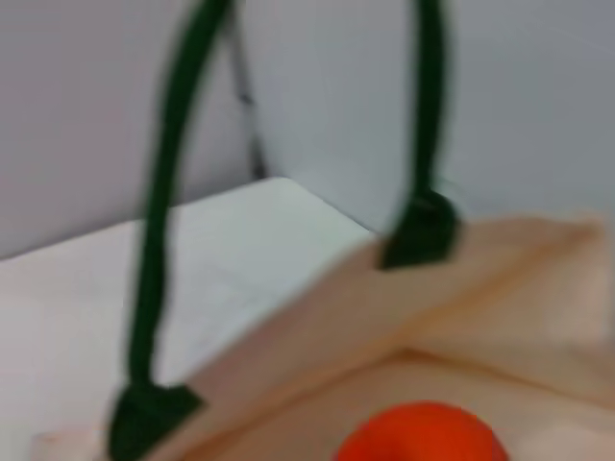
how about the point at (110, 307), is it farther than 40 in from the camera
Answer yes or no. No
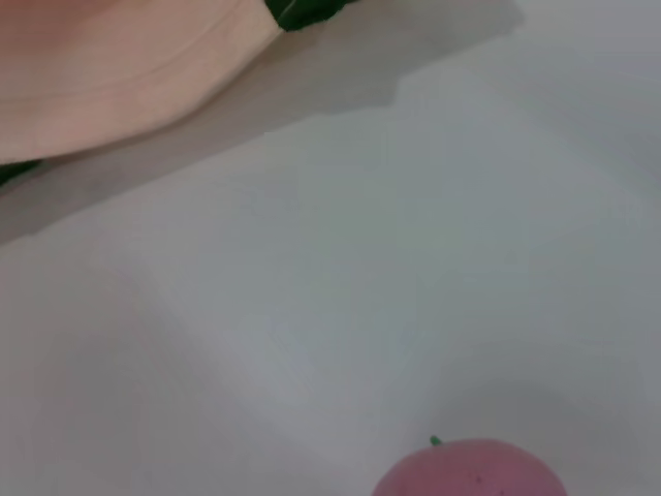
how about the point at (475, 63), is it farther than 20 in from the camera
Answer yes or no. No
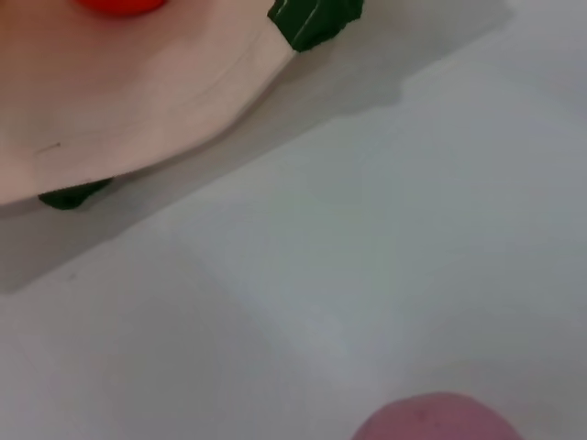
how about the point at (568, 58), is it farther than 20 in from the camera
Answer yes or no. No
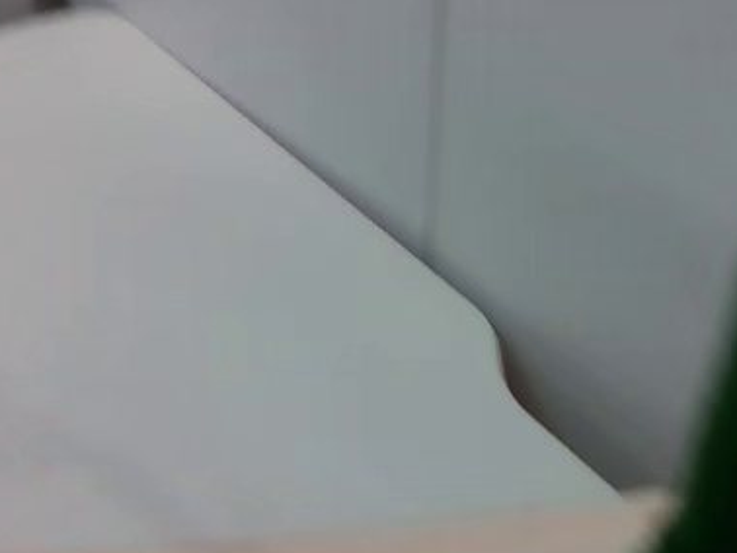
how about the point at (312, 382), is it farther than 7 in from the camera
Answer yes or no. Yes
